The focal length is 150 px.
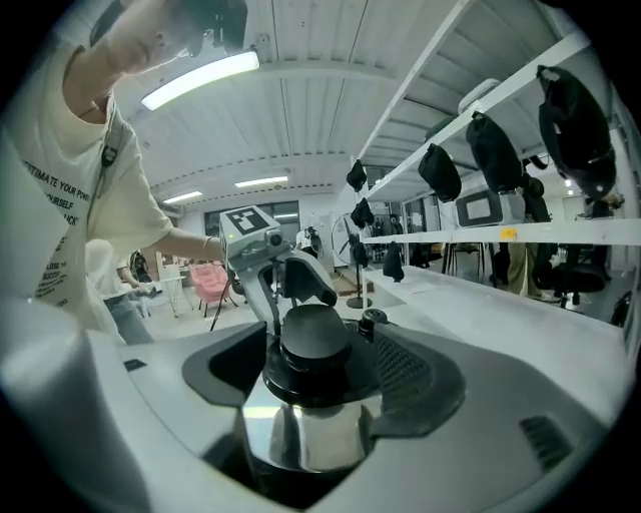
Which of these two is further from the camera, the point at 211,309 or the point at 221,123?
the point at 211,309

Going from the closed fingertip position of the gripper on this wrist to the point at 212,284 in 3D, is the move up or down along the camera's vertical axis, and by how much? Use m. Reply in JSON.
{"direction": "down", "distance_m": 0.546}

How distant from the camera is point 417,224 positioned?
17.281ft

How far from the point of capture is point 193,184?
3015 millimetres

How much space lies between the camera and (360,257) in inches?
60.63

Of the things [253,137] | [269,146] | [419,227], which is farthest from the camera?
[419,227]

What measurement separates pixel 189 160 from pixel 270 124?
6.186ft

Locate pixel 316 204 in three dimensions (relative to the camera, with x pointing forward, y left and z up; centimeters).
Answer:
(498.8, 1.9, 158.9)

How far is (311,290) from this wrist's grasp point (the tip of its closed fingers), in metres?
0.110

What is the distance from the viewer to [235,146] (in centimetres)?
223.4

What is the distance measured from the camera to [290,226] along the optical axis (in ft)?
16.937

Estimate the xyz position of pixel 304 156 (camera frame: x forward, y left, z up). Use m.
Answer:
(2.936, 0.269, 2.040)

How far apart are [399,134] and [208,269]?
11.654 feet

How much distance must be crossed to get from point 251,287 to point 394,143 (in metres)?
1.567

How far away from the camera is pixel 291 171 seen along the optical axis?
364.3 cm

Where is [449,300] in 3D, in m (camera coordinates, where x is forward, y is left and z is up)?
(0.709, -0.780, -0.286)

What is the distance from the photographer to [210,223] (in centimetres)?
472.1

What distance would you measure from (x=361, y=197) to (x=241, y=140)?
2.303 m

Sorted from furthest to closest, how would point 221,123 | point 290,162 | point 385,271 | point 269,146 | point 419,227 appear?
point 419,227 → point 290,162 → point 269,146 → point 221,123 → point 385,271

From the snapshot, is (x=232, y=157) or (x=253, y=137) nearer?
(x=253, y=137)

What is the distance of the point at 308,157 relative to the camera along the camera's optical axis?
2948 millimetres

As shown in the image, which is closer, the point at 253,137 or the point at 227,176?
the point at 253,137

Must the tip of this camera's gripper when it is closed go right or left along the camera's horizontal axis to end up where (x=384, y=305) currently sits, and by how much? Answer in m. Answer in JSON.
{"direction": "right", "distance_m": 1.041}

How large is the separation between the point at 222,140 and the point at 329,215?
3.422 metres

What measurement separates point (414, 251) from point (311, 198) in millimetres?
3839

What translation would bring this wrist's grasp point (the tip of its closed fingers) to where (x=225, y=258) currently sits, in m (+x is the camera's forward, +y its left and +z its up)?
(0.095, 0.127, 0.044)

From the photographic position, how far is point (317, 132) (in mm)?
2211
